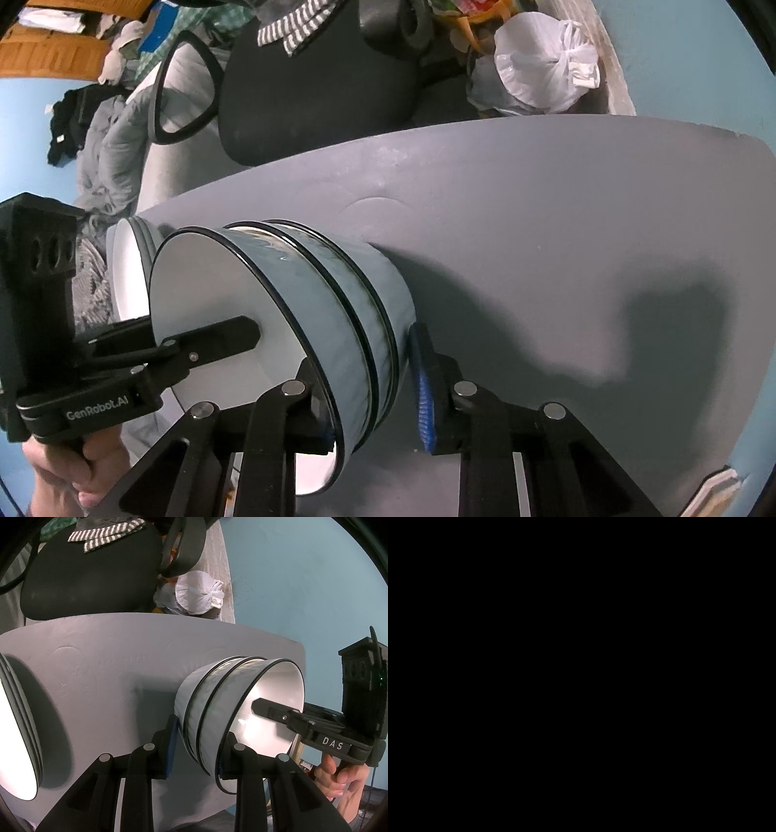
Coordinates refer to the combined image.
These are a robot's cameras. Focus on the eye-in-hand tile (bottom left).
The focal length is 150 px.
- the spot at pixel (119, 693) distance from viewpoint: 12.2 cm
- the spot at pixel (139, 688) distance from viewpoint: 13.1 cm
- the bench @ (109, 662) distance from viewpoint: 11.5 cm
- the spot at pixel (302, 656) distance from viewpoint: 29.6 cm
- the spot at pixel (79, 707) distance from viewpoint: 10.4 cm
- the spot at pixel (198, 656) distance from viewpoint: 15.7 cm
